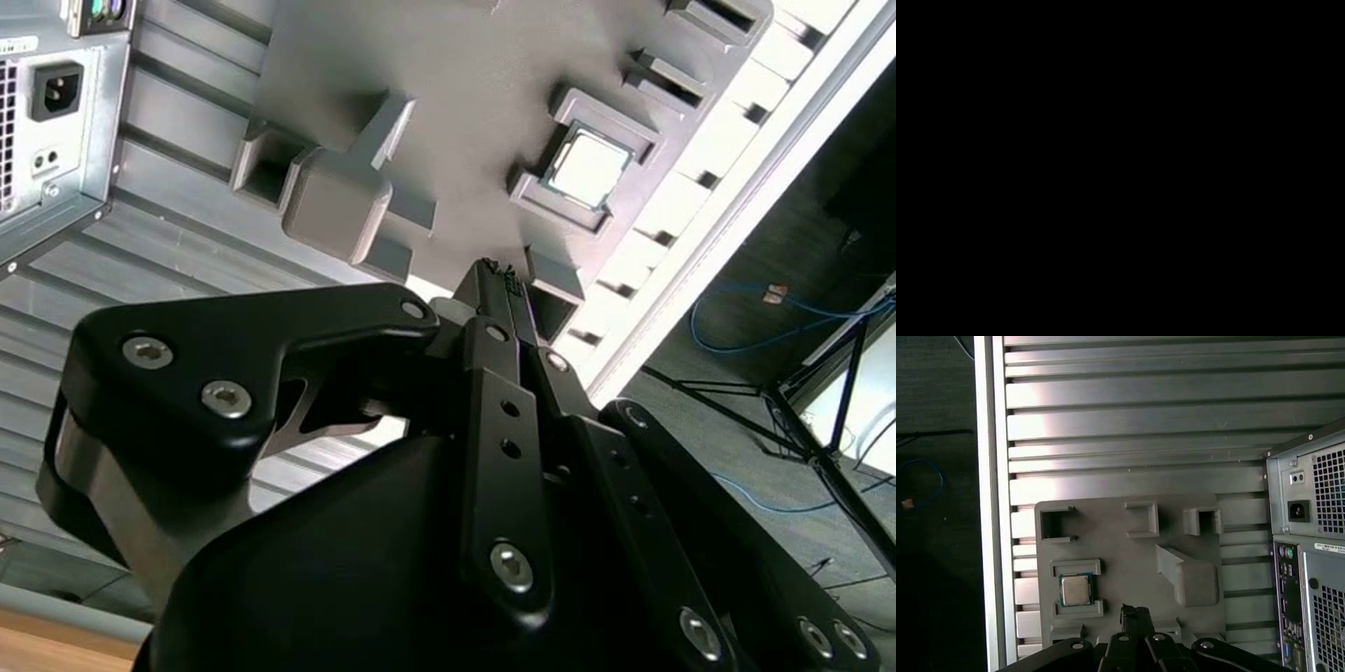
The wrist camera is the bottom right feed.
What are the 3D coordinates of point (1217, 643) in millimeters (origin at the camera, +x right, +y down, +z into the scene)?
(38, 53, 107)

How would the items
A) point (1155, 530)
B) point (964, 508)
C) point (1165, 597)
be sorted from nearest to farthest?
point (1155, 530)
point (1165, 597)
point (964, 508)

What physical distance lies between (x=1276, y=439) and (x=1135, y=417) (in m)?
0.18

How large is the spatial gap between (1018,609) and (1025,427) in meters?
0.22

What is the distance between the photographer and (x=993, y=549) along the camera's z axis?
0.33 m

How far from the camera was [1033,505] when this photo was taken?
0.34 metres

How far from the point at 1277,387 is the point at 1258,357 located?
4.5 centimetres

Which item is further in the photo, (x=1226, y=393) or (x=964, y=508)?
(x=964, y=508)

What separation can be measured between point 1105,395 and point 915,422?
1241mm

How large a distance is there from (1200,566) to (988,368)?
13.37 inches

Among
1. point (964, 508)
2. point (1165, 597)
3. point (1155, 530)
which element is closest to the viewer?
point (1155, 530)

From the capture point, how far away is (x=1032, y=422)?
340mm

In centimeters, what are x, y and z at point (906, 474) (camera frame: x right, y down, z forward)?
(-93.1, -14.4, 119.0)

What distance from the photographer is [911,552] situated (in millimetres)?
1173

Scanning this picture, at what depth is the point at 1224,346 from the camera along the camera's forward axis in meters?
0.35

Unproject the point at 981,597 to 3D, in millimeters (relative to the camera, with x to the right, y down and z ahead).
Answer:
(-595, 387, 1172)

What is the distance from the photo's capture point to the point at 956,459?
1.20m

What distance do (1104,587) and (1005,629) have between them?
130mm

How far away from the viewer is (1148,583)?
0.33m

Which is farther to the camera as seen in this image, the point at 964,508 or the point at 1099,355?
the point at 964,508

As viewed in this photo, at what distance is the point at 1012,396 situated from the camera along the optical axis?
0.34 meters

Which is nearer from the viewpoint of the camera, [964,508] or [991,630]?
[991,630]

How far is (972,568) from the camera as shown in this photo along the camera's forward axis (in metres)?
1.18
